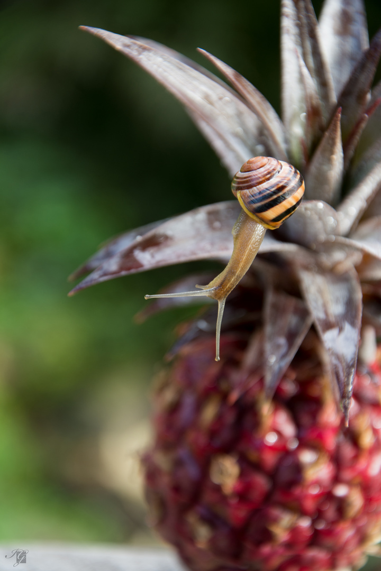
the pineapple leaf near (198, 97) z-depth = 0.228 metres
depth of the snail shell near (268, 190) = 0.190 metres
depth of the snail = 0.207 metres
the spot at pixel (323, 101) distance to camera = 0.233 metres
the snail near (249, 230) ↔ the snail shell near (268, 190) distance = 0.019 metres
the spot at pixel (306, 94) camera range = 0.228 metres
the spot at pixel (232, 412) depth (from camera) = 0.258 metres
